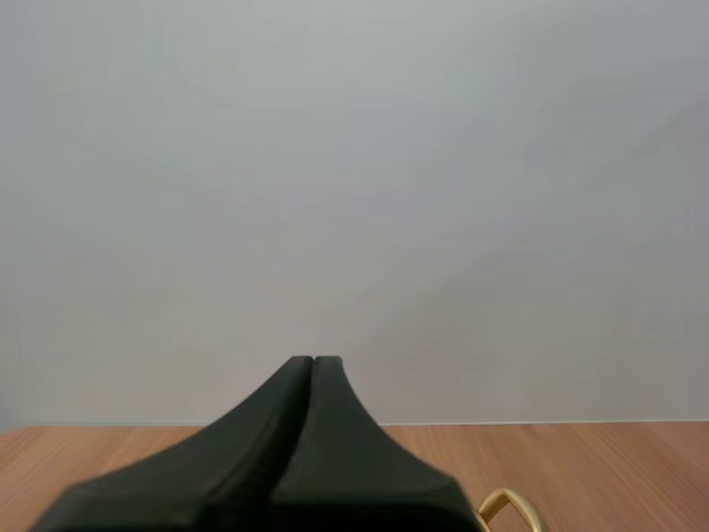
How much distance separates the camera from the point at (x=41, y=78)? Use metres.
Answer: 0.353 m, roughly.
Kindly provide the distance between the point at (x=243, y=49) and the point at (x=680, y=175). Use metres.
Answer: Best guess: 0.413 m.
Kindly provide the distance between the point at (x=520, y=132) and the point at (x=334, y=454). Use metres.
Answer: Roughly 0.381 m in a straight line.
the camera and the point at (x=520, y=132) less than 0.28 m apart? True or false?
Answer: false
How far apart are the point at (x=64, y=85) and the point at (x=197, y=402) in real space, point to point? Use metres.
Answer: I get 0.314 m.
Check whether the point at (x=334, y=454) lies at a greater depth than the point at (x=64, y=85). True or false?
Answer: false
Which is the closer of the two, the point at (x=243, y=49) or the point at (x=197, y=402)?
Answer: It's the point at (x=243, y=49).
Range to the point at (x=680, y=175)? Use metres.
Answer: Estimated at 0.402 m.
